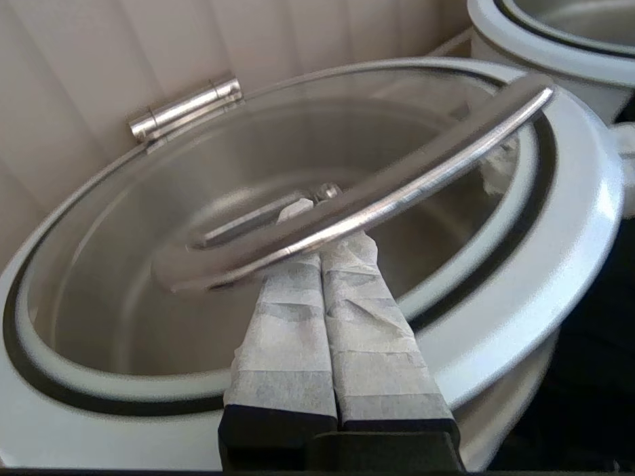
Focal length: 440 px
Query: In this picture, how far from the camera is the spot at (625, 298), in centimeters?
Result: 35.3 centimeters
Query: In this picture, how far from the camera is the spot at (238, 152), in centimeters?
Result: 41.1 centimeters
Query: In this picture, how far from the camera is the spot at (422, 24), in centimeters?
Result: 57.1 centimeters
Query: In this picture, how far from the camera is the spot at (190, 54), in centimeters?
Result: 41.8 centimeters
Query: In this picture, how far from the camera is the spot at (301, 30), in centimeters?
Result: 47.4 centimeters
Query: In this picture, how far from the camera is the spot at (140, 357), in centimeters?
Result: 31.9 centimeters
